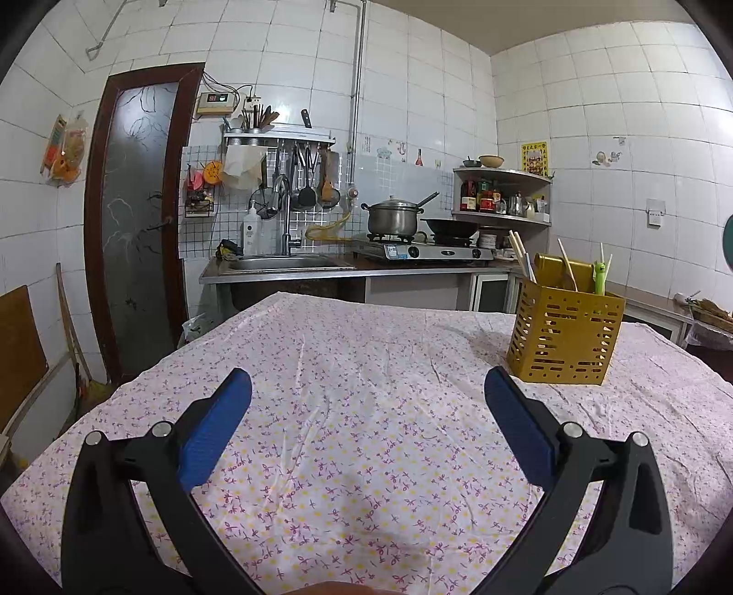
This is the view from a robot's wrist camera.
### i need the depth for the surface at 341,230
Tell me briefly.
Around 5.3 feet.

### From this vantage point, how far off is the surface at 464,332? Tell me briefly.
That's 1.6 feet.

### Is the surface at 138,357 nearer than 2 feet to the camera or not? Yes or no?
no

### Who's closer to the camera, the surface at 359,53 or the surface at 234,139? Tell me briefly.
Should be the surface at 234,139.

